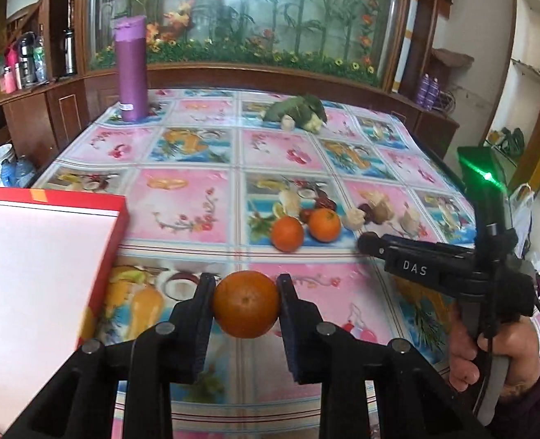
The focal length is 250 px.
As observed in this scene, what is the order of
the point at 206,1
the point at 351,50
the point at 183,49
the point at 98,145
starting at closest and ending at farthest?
the point at 98,145, the point at 206,1, the point at 183,49, the point at 351,50

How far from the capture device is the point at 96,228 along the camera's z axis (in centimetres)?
21.5

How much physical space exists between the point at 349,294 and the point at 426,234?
0.176 m

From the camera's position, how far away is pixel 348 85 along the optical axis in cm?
122.6

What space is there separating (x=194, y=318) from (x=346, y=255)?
0.202m

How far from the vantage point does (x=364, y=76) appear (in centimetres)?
125.0

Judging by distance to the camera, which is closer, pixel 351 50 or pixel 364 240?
pixel 364 240

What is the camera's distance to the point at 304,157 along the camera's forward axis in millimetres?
395

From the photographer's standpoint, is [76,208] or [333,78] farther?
[333,78]

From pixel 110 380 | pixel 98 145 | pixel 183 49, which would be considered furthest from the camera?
pixel 183 49

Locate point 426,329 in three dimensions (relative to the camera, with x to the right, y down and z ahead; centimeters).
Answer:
(15.6, 10.6, 19.6)

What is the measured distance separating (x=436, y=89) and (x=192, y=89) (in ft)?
4.665

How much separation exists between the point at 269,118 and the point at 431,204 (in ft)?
1.137

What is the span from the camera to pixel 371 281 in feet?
0.765

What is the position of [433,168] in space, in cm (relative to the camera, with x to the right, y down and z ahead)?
(37.9, -11.2, 48.6)

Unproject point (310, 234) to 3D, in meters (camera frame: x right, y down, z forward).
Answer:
(0.044, 0.016, 0.269)

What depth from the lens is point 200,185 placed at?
0.985 ft

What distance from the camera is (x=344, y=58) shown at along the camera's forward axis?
121.0cm

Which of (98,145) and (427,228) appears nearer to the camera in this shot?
(427,228)

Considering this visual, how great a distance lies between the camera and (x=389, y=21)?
3.401 ft

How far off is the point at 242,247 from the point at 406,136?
582 millimetres

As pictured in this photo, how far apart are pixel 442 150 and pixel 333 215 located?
1688mm

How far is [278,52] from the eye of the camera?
3.751 feet
